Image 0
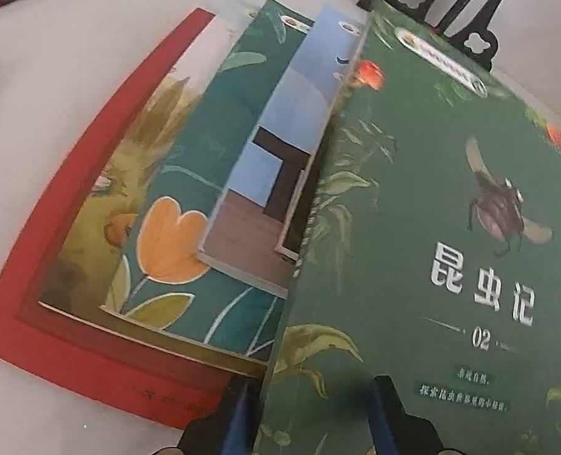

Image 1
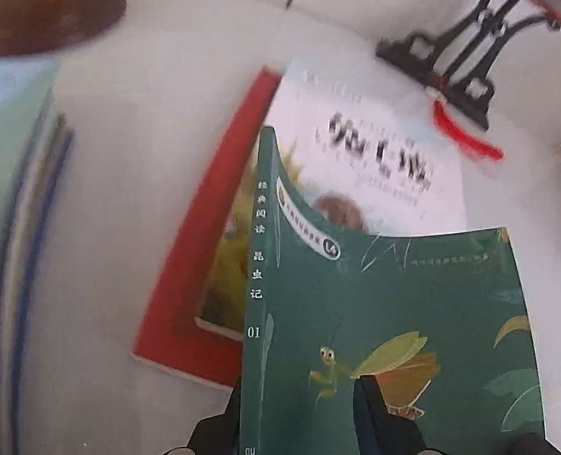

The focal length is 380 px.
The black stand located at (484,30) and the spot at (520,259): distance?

24.4 centimeters

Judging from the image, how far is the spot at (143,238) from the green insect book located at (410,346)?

13.5 centimeters

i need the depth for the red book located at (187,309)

16.3 centimeters

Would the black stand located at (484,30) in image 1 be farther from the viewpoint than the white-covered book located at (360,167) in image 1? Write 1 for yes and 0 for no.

1

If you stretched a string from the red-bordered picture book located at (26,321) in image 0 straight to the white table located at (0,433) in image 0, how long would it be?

4.2 centimeters

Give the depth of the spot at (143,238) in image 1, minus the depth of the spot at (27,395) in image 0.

7.9 centimeters

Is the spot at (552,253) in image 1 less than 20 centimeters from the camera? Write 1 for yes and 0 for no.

0

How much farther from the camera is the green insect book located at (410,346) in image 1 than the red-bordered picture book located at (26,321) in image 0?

4.4 centimeters

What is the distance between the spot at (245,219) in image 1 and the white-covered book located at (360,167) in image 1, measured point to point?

10.0 centimeters

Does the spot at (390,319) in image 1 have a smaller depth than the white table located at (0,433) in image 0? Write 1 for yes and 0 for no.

0

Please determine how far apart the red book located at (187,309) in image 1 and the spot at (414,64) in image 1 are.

36.5 centimeters

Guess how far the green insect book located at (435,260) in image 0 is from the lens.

13.5 centimeters

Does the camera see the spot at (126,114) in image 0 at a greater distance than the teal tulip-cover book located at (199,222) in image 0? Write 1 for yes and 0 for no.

1

